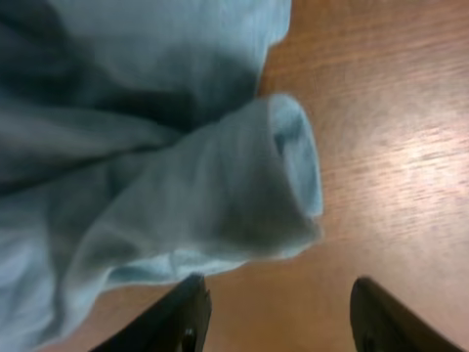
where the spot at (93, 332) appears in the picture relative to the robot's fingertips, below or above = below
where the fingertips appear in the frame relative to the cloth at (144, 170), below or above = below
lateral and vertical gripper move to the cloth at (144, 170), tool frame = 1.8 inches to the left, 1.1 inches up
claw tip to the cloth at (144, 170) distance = 2.4 inches
